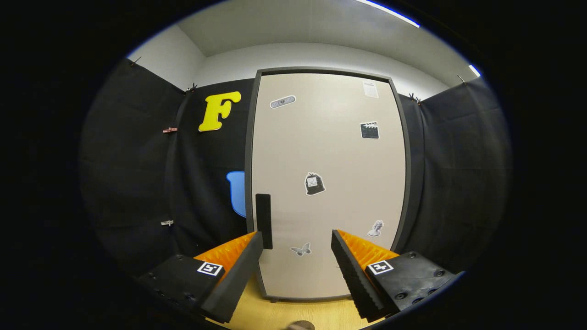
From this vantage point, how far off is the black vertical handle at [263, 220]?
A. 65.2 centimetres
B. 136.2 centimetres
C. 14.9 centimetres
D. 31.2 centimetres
D
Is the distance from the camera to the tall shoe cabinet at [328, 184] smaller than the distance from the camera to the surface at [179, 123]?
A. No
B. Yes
B
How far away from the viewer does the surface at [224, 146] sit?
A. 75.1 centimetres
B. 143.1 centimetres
A
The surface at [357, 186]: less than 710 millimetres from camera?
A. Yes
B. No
A
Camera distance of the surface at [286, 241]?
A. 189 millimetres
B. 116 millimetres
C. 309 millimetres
C
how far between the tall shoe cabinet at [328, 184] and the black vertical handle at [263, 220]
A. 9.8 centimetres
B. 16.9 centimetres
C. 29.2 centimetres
B
